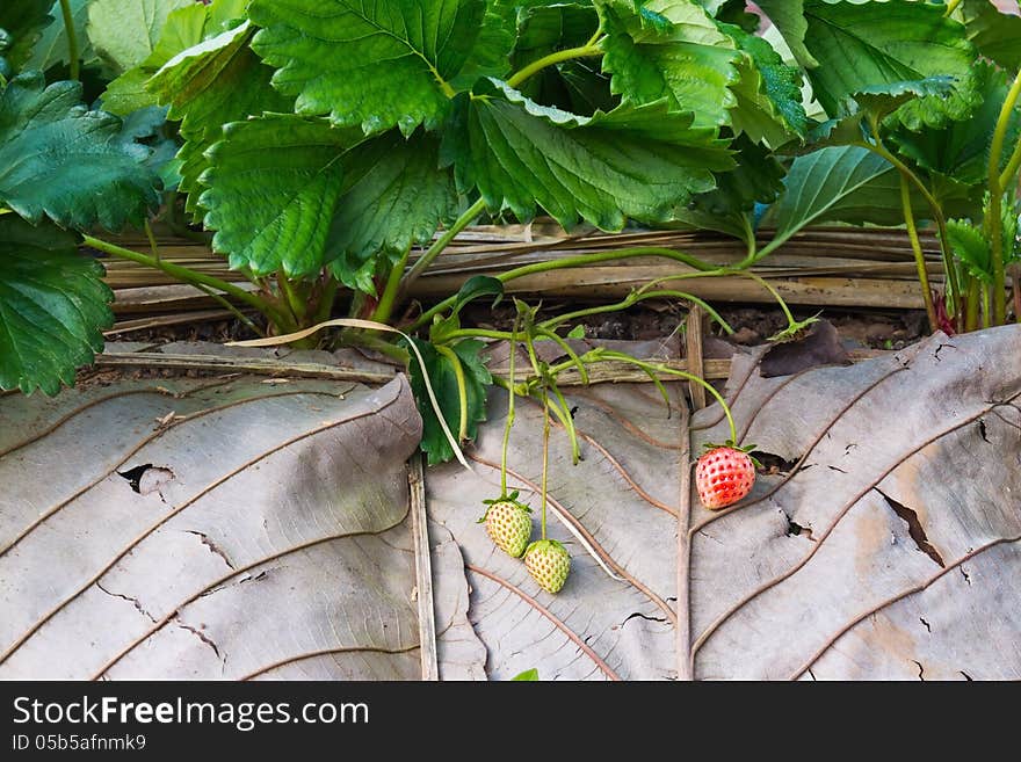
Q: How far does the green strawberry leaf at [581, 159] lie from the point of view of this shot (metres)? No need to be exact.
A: 0.57 metres
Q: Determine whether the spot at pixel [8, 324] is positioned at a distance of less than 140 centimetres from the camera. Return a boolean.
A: true
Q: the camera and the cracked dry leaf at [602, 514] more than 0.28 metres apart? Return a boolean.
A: true
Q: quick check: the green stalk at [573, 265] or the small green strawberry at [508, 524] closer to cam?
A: the small green strawberry
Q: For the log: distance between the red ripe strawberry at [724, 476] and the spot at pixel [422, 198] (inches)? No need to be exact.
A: 6 inches
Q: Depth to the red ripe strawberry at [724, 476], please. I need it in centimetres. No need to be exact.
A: 58 centimetres
